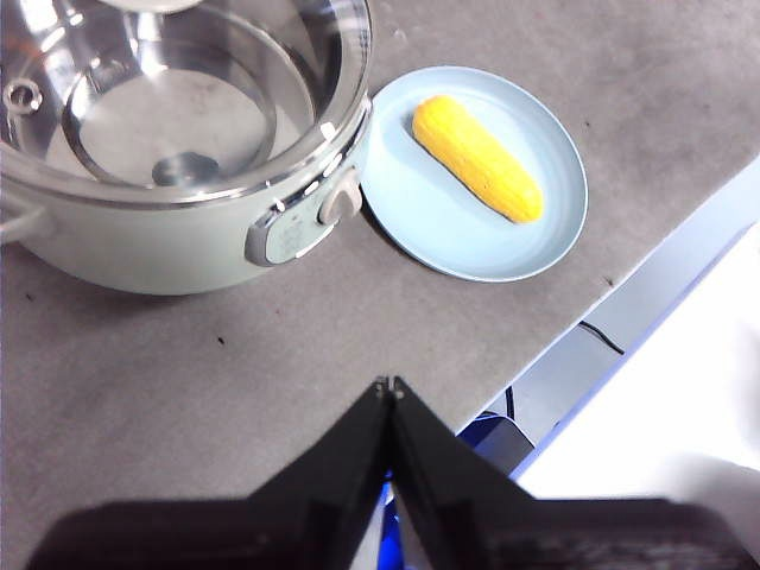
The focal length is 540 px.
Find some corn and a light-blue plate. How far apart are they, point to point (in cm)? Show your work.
Corn: at (453, 135), depth ≈ 43.7 cm
Light-blue plate: at (423, 207), depth ≈ 43.9 cm
Difference across the image ≈ 6.2 cm
Depth difference = 43.9 - 43.7 = 0.2 cm
Straight-line distance = sqrt(difference across the image^2 + depth difference^2) = sqrt(6.2^2 + 0.2^2) = 6.2 cm
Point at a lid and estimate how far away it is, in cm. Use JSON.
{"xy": [204, 101], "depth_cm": 40.5}
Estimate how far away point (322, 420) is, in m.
0.37
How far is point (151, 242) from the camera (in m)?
0.28
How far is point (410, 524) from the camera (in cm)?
9.5
